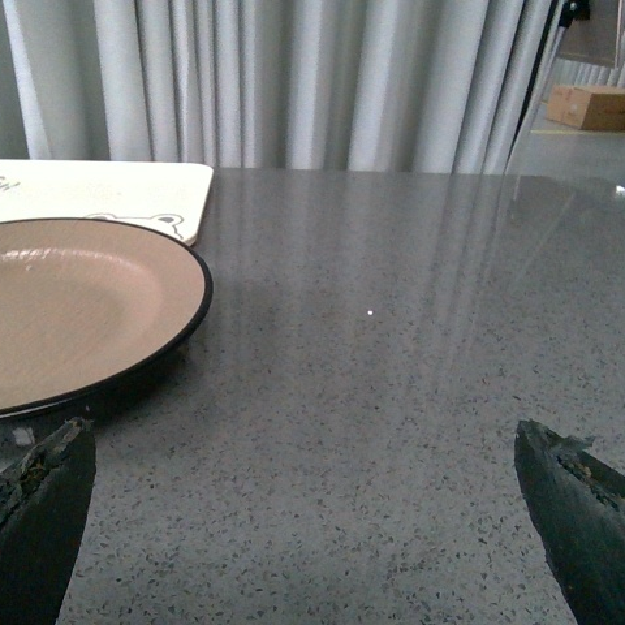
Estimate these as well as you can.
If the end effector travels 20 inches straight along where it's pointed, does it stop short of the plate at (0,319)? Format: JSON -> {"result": false}
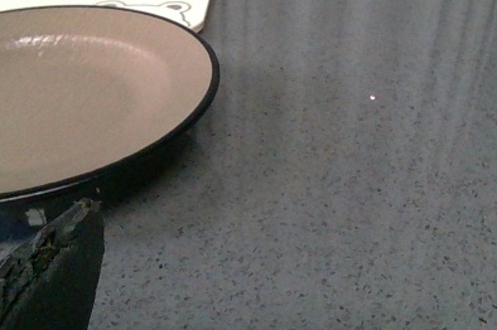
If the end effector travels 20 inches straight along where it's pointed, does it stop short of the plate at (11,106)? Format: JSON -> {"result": false}
